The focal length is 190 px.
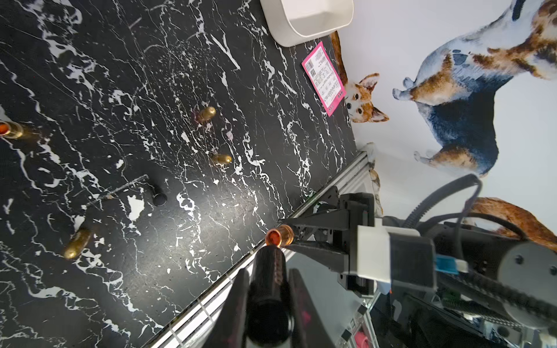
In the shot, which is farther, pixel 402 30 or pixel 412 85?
pixel 412 85

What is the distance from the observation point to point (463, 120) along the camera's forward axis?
482mm

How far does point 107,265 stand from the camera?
1.066 feet

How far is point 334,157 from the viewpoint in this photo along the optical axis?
62.6cm

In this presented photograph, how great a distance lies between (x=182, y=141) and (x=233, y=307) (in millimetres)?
359

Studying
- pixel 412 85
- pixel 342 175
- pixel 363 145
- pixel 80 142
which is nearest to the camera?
pixel 80 142

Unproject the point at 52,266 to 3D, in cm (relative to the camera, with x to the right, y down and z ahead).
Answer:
(-32.7, 13.5, 28.8)

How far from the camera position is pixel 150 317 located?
366 mm

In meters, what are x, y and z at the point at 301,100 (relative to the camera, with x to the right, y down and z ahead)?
(0.080, -0.179, 0.535)

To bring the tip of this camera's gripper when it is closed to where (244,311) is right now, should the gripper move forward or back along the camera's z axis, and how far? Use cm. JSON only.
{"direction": "back", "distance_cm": 2.7}

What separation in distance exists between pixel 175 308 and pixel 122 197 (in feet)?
0.765

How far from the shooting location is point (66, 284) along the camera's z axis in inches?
11.76

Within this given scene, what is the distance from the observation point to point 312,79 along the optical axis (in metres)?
0.547

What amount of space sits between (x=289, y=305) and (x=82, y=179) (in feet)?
1.240

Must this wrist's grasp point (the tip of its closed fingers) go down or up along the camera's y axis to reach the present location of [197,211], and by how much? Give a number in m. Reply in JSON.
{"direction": "down", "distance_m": 0.030}

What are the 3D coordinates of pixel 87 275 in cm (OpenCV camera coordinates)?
(-29.6, 16.0, 31.1)

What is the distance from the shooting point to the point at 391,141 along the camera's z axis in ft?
2.113

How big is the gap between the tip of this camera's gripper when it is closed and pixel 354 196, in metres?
0.160

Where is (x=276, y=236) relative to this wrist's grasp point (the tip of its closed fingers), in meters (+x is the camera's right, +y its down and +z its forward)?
(0.004, 0.011, 0.097)

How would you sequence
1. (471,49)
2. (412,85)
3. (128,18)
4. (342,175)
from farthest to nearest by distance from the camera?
(342,175) → (412,85) → (471,49) → (128,18)

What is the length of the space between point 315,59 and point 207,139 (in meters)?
0.376

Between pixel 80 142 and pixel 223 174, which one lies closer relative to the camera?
pixel 80 142

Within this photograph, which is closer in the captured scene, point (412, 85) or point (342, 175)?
point (412, 85)

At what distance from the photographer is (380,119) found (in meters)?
0.638

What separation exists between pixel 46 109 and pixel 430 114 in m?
0.795

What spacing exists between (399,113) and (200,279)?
0.679 metres

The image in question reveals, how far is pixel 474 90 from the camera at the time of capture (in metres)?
0.445
